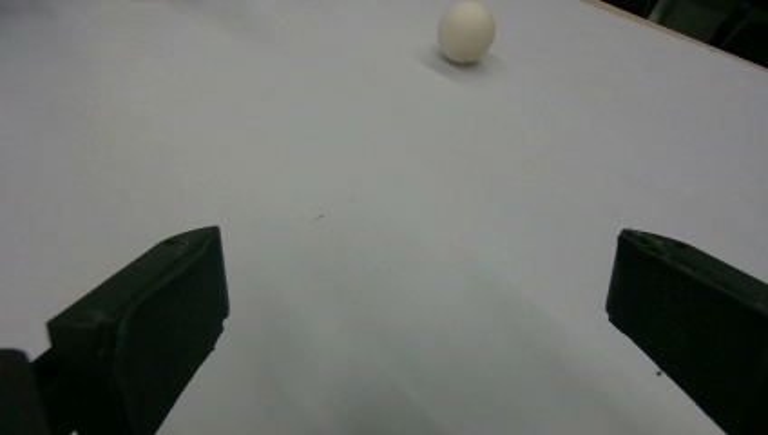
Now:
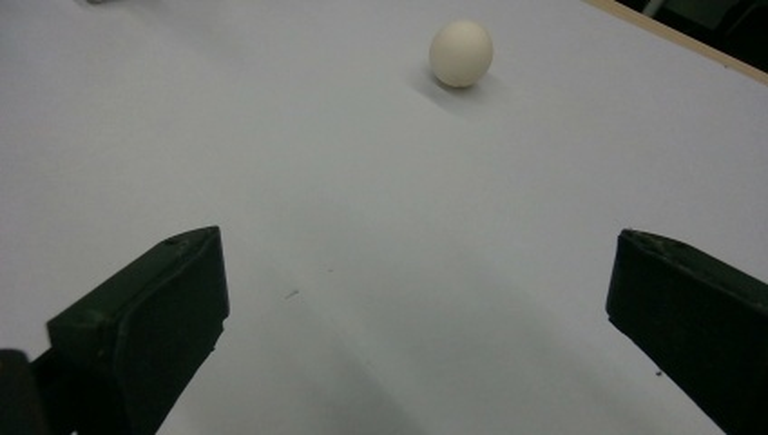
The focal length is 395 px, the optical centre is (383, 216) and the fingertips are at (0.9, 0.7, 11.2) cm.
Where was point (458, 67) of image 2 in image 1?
[463, 43]
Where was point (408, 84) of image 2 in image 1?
[417, 60]
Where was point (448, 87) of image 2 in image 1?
[454, 64]
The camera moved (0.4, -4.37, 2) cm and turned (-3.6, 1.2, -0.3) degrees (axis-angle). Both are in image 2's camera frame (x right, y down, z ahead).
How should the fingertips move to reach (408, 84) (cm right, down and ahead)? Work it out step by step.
In image 1: (417, 60)
Lens distortion: small
Without the rotation = (417, 60) rotated by (3.6, -1.2, 0.3) degrees = (410, 31)
Shift in y = 31 - 84 = -53 px
Pixels from centre = 31 - 216 = -185 px
Depth = (focal length × move down - pixels from centre × move ahead) / shift = (395 × (-4.37) - (-185) × 2) / (-53) = (-1726.15 - (-370)) / (-53) = -1356.15 / (-53) = 25.6 cm
Right of the camera = (x - centre x) × depth / focal length = (408 - 383) × 25.6 / 395 = 1.6 cm
Down from the camera = (y - centre y) × depth / focal length = (84 - 216) × 25.6 / 395 = -8.6 cm
Offset = (right, down, depth) - fingertips = (1.6, -8.6, 25.6) - (0.9, 0.7, 11.2) = (0.7, -9.3, 14.4) cm
If I closed now, would that point be between the fingertips? no
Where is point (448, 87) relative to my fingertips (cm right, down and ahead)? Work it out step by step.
In image 1: (454, 64)
Lens distortion: small
Without the rotation = (454, 64) rotated by (3.6, -1.2, 0.3) degrees = (448, 36)
Shift in y = 36 - 87 = -51 px
Pixels from centre = 36 - 216 = -180 px
Depth = (focal length × move down - pixels from centre × move ahead) / shift = (395 × (-4.37) - (-180) × 2) / (-51) = (-1726.15 - (-360)) / (-51) = -1366.15 / (-51) = 26.8 cm
Right of the camera = (x - centre x) × depth / focal length = (448 - 383) × 26.8 / 395 = 4.4 cm
Down from the camera = (y - centre y) × depth / focal length = (87 - 216) × 26.8 / 395 = -8.8 cm
Offset = (right, down, depth) - fingertips = (4.4, -8.8, 26.8) - (0.9, 0.7, 11.2) = (3.5, -9.5, 15.6) cm
If I closed now, would that point be between the fingertips? no
